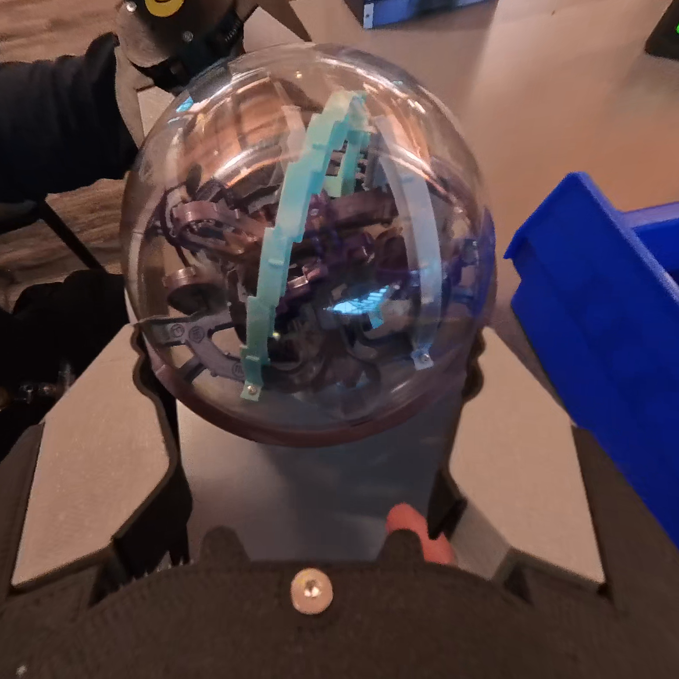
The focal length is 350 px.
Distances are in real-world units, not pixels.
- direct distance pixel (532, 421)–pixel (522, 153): 315 mm
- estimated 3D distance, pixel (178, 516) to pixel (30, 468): 31 mm
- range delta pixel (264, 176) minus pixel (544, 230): -86 mm
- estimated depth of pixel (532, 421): 88 mm
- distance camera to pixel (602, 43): 400 mm
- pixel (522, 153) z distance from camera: 323 mm
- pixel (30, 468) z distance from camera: 65 mm
